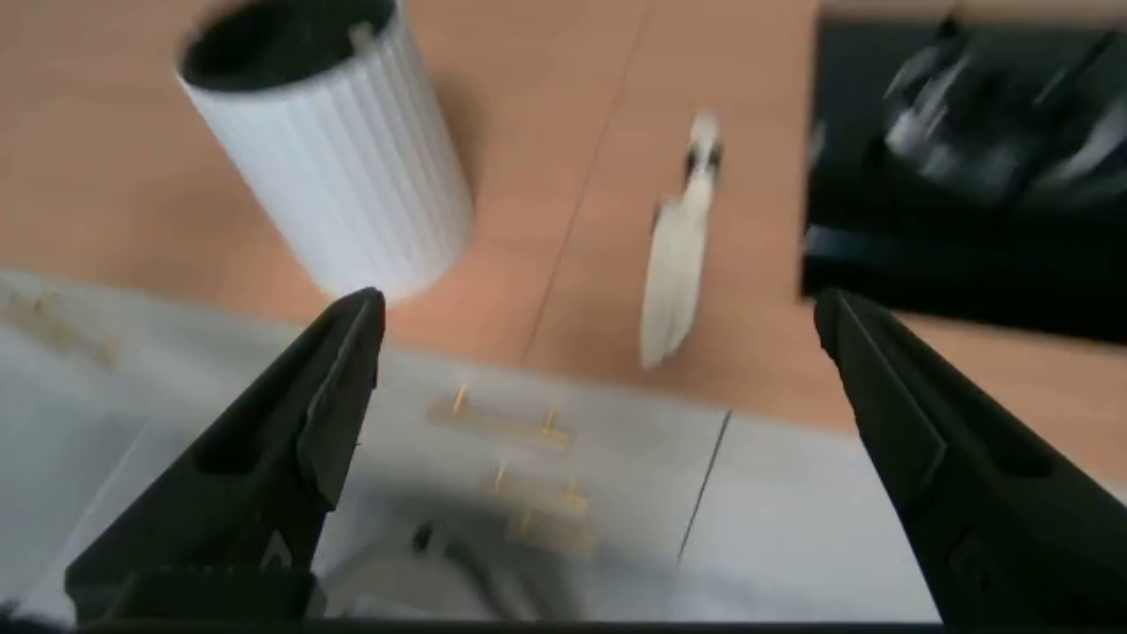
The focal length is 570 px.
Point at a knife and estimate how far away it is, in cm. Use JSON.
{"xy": [678, 247], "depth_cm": 42.6}
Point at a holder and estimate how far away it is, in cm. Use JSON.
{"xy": [335, 150], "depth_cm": 35.5}
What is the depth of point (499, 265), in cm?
45.5
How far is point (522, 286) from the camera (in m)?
0.442
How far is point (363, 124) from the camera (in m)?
0.359
